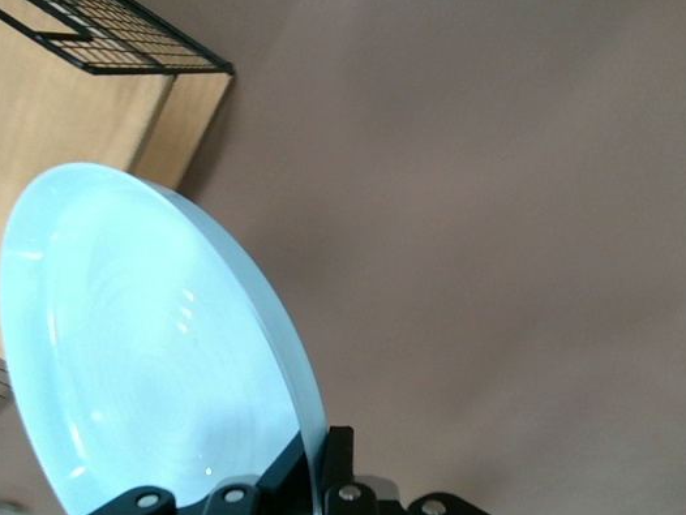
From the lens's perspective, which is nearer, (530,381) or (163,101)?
(163,101)

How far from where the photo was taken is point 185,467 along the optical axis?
0.199 meters

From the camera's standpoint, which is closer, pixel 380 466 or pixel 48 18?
pixel 48 18

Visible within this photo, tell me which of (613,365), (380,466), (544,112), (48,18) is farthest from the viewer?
(380,466)

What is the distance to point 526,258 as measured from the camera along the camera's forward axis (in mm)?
524

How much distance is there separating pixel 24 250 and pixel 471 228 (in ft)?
1.341

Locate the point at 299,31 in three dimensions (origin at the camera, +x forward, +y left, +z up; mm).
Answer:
(467, 40, 207)

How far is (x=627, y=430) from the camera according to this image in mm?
589

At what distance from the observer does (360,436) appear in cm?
62.7

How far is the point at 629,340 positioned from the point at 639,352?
0.067 ft

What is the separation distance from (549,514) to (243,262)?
2.199 ft

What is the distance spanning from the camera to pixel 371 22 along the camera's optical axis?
459 millimetres

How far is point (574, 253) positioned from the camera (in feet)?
1.695

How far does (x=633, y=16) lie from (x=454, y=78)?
16.0 centimetres

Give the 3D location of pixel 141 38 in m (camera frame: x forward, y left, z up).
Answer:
(0.395, 0.156, 0.170)

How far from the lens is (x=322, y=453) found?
14.2cm

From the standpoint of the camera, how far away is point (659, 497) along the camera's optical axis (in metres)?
0.622
